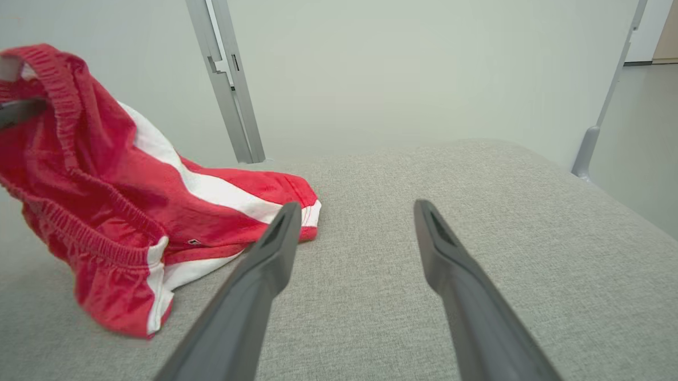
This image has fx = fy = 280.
> What depth would a depth sensor at the camera report for the spot at x=549, y=151?
~31.9 inches
> Estimate the camera's range to the spot at x=185, y=56.
~24.7 inches
> Camera distance of the spot at x=518, y=209?
~11.5 inches
> I need the depth offset of the spot at x=40, y=316 relative to the spot at x=490, y=303, please.
~6.3 inches
